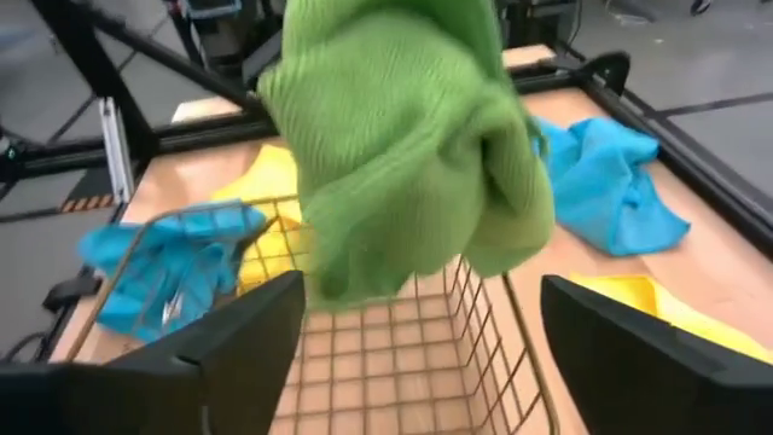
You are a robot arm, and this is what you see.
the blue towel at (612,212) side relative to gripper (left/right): right
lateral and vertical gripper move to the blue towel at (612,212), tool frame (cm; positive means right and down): (22, 8)
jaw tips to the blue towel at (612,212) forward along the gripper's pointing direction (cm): 29
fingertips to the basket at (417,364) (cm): 26
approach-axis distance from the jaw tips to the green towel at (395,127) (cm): 2
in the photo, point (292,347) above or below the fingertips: below
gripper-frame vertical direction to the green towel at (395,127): up
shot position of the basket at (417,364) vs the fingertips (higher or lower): lower
